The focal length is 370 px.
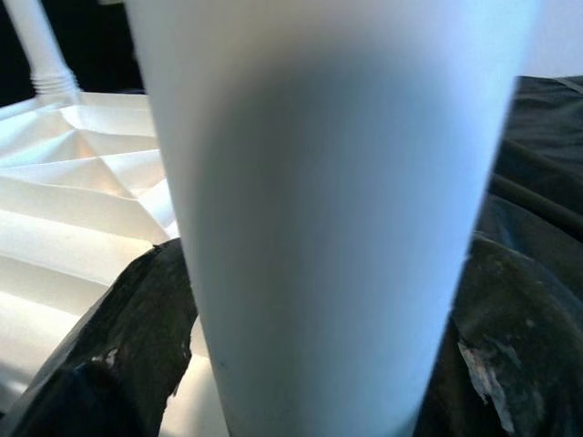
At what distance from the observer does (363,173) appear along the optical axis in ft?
0.156

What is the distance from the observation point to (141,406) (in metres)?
0.063

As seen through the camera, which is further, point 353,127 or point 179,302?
point 179,302

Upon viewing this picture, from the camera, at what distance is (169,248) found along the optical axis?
0.261 ft

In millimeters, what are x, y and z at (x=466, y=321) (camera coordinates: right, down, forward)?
(34, 21, 72)

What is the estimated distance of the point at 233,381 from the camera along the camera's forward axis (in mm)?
68

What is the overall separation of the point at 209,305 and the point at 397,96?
4.6 cm

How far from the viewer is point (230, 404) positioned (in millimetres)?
73

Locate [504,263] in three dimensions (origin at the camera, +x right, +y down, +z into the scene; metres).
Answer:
(0.040, 0.009, 0.069)

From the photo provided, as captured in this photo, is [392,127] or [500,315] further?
[500,315]

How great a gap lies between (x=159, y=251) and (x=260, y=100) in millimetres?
46

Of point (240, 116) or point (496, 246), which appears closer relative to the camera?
point (240, 116)

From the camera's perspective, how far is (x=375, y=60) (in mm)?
43

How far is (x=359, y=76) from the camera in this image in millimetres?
43

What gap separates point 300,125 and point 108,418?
0.056 meters

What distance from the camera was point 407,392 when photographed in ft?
0.218

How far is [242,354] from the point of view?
6.3cm

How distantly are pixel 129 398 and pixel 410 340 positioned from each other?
4.8 cm

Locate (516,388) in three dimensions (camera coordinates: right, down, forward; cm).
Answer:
(3.8, 3.0, 6.2)
